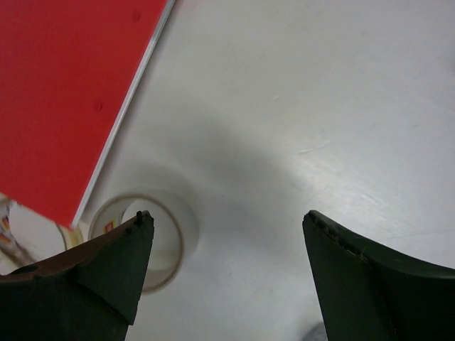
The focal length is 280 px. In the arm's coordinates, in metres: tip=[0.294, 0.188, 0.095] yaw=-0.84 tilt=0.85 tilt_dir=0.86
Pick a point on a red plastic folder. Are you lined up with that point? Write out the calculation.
Red plastic folder: at (75, 55)
Spot straight below the gripper: (245, 198)
Error right in the picture ≈ -0.153 m
Error up in the picture ≈ 0.133 m
Picture right, in the arm's axes = (cos(yaw), sin(yaw)) = (cos(-0.84), sin(-0.84)) = (0.667, -0.745)
Picture up, in the arm's axes = (-sin(yaw), cos(yaw)) = (0.745, 0.667)
Move = error right × picture right + error up × picture up = -0.153 × (0.667, -0.745) + 0.133 × (0.745, 0.667) = (-0.003, 0.203) m
Target = tip + move = (0.294, 0.188) + (-0.003, 0.203) = (0.291, 0.391) m
Length of the move = √((-0.003)² + 0.203²) = 0.203 m
Lined up (within 0.02 m)? 0.203 ≥ 0.02, so no
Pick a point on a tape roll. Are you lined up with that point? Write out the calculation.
Tape roll: at (175, 238)
Spot straight below the gripper: (245, 198)
Error right in the picture ≈ -0.067 m
Error up in the picture ≈ -0.038 m
Picture right, in the arm's axes = (cos(yaw), sin(yaw)) = (cos(-0.84), sin(-0.84)) = (0.667, -0.745)
Picture up, in the arm's axes = (-sin(yaw), cos(yaw)) = (0.745, 0.667)
Move = error right × picture right + error up × picture up = -0.067 × (0.667, -0.745) + (-0.038) × (0.745, 0.667) = (-0.073, 0.025) m
Target = tip + move = (0.294, 0.188) + (-0.073, 0.025) = (0.221, 0.213) m
Length of the move = √((-0.073)² + 0.025²) = 0.077 m
Lined up (within 0.02 m)? 0.077 ≥ 0.02, so no
